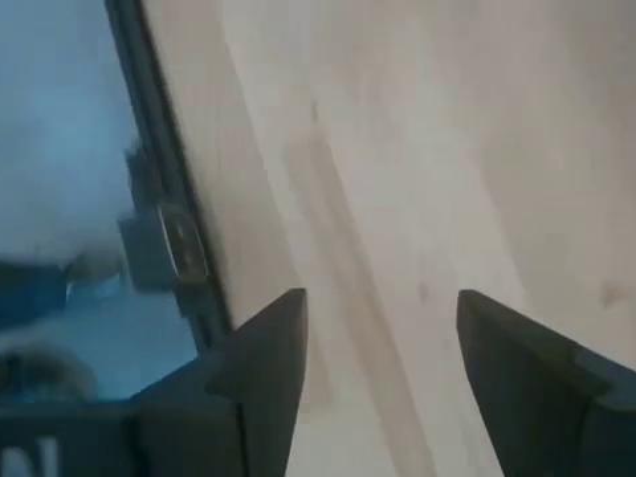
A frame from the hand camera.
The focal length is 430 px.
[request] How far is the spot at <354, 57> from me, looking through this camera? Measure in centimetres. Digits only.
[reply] 29.6
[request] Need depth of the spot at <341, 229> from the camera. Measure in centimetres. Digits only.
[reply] 28.6
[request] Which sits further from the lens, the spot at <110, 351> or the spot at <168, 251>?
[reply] spot at <110, 351>
